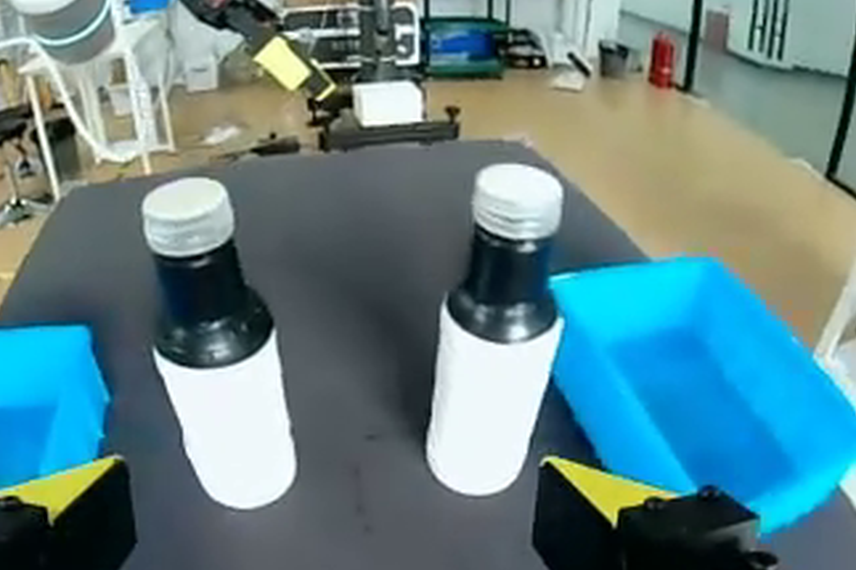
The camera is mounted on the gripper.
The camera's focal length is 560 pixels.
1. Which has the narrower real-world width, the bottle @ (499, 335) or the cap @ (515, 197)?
The cap.
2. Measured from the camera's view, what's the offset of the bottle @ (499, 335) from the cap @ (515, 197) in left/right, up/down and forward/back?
Left: 0.1 cm / down: 6.2 cm / forward: 2.4 cm.
